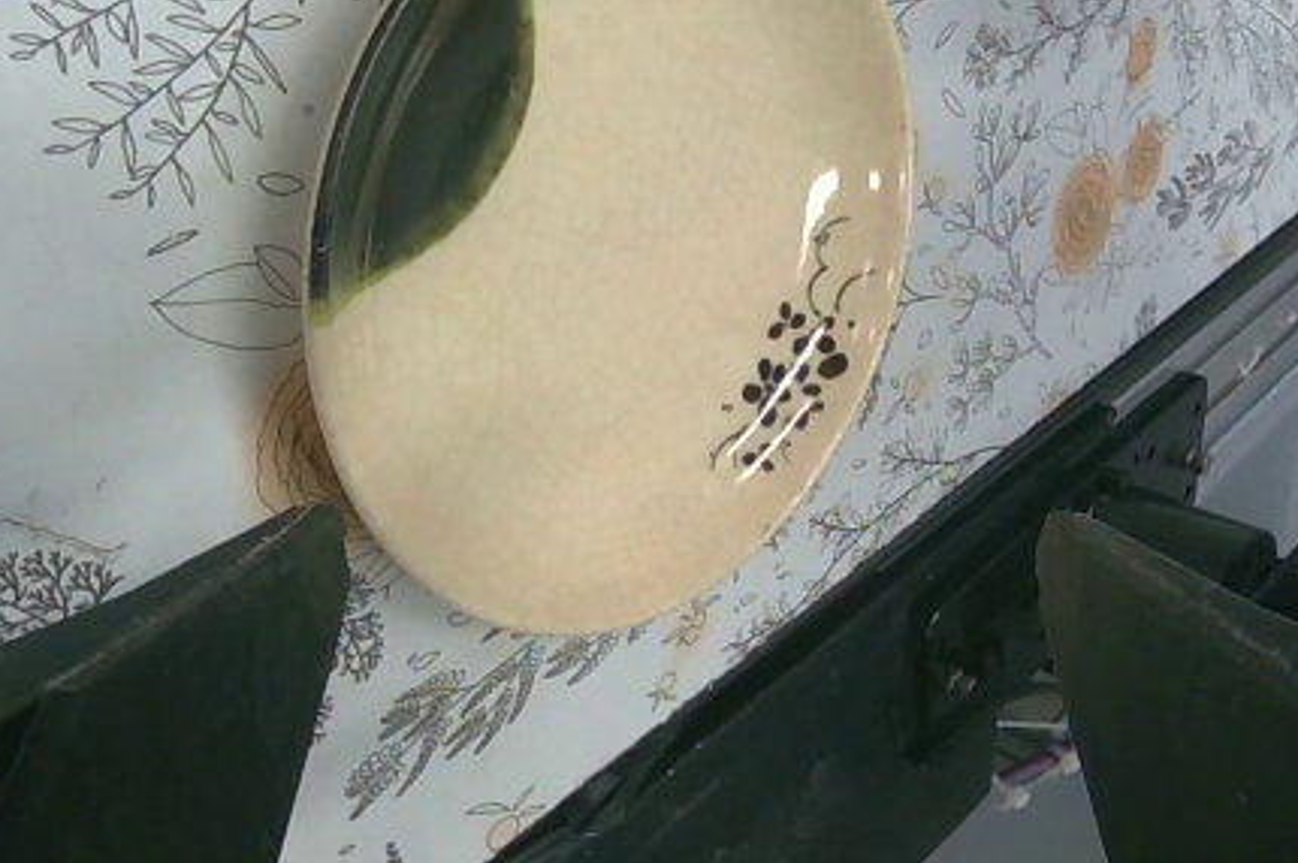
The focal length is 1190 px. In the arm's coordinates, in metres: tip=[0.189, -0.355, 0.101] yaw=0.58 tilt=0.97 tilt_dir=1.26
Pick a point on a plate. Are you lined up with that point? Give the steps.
Plate: pixel (614, 197)
Spot straight below the gripper: (373, 413)
Error right in the picture ≈ 0.060 m
Error up in the picture ≈ 0.028 m
Picture right, in the arm's axes = (cos(yaw), sin(yaw)) = (cos(0.58), sin(0.58)) = (0.836, 0.548)
Picture up, in the arm's axes = (-sin(yaw), cos(yaw)) = (-0.548, 0.836)
Move = error right · picture right + error up · picture up = 0.060 · (0.836, 0.548) + 0.028 · (-0.548, 0.836) = (0.035, 0.056) m
New position = tip + move = (0.189, -0.355) + (0.035, 0.056) = (0.224, -0.299) m
Distance to move = √(0.035² + 0.056²) = 0.066 m
Lined up (within 0.02 m)? 0.066 ≥ 0.02, so no
